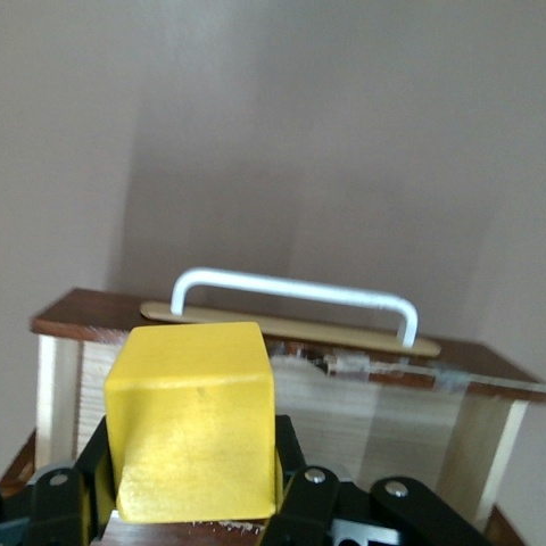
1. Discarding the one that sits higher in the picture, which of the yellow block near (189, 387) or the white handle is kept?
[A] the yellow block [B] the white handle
[A]
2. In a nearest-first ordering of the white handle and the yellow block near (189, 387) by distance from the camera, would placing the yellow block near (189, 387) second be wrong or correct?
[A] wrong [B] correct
[A]
